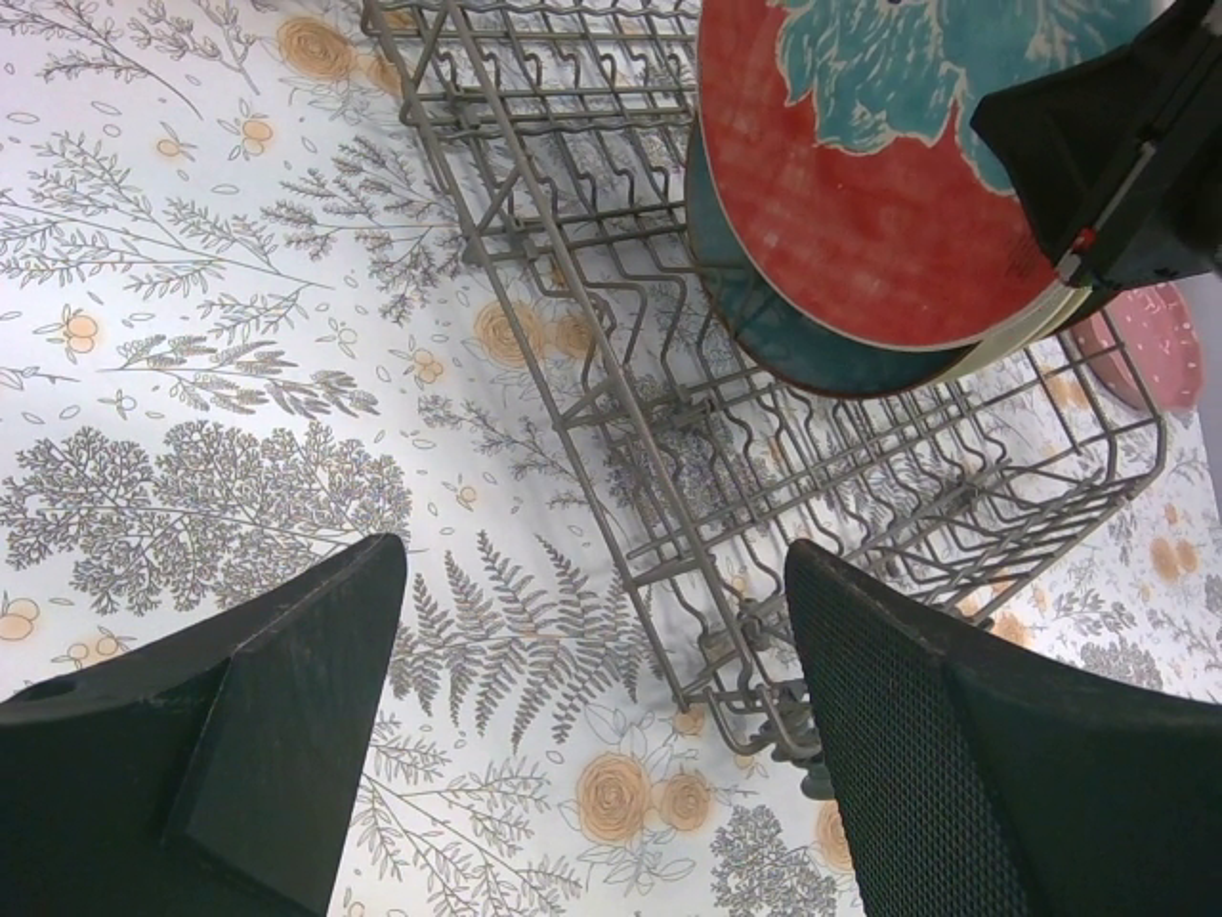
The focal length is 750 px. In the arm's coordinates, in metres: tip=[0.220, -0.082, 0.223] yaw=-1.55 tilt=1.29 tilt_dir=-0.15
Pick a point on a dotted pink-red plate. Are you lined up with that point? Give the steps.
Dotted pink-red plate: at (867, 201)
Going straight down, the gripper lands at: (354, 657)
Offset right in the picture ~ 0.171 m
Offset up in the picture ~ 0.197 m
Picture right, in the arm's axes = (cos(yaw), sin(yaw)) = (cos(-1.55), sin(-1.55)) = (0.021, -1.000)
Picture up, in the arm's axes = (-sin(yaw), cos(yaw)) = (1.000, 0.021)
Move = offset right * picture right + offset up * picture up = 0.171 * (0.021, -1.000) + 0.197 * (1.000, 0.021) = (0.201, -0.167) m
Target = tip + move = (0.220, -0.082) + (0.201, -0.167) = (0.421, -0.249) m
Length of the move = sqrt(0.201**2 + (-0.167)**2) = 0.261 m
Lined up (within 0.02 m)? 0.261 >= 0.02, so no
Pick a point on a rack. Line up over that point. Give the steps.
Rack: at (548, 109)
Going straight down, the gripper lands at: (354, 657)
Offset right in the picture ~ 0.073 m
Offset up in the picture ~ 0.324 m
Picture right, in the arm's axes = (cos(yaw), sin(yaw)) = (cos(-1.55), sin(-1.55)) = (0.021, -1.000)
Picture up, in the arm's axes = (-sin(yaw), cos(yaw)) = (1.000, 0.021)
Move = offset right * picture right + offset up * picture up = 0.073 * (0.021, -1.000) + 0.324 * (1.000, 0.021) = (0.326, -0.066) m
Target = tip + move = (0.220, -0.082) + (0.326, -0.066) = (0.546, -0.148) m
Length of the move = sqrt(0.326**2 + (-0.066)**2) = 0.333 m
Already lined up (within 0.02 m)? 0.333 >= 0.02, so no
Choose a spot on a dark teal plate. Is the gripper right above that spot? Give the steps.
Dark teal plate: at (795, 348)
Going straight down, the gripper lands at: (354, 657)
Offset right in the picture ~ 0.217 m
Offset up in the picture ~ 0.182 m
Picture right, in the arm's axes = (cos(yaw), sin(yaw)) = (cos(-1.55), sin(-1.55)) = (0.021, -1.000)
Picture up, in the arm's axes = (-sin(yaw), cos(yaw)) = (1.000, 0.021)
Move = offset right * picture right + offset up * picture up = 0.217 * (0.021, -1.000) + 0.182 * (1.000, 0.021) = (0.187, -0.213) m
Target = tip + move = (0.220, -0.082) + (0.187, -0.213) = (0.407, -0.295) m
Length of the move = sqrt(0.187**2 + (-0.213)**2) = 0.283 m
Lined up (within 0.02 m)? 0.283 >= 0.02, so no
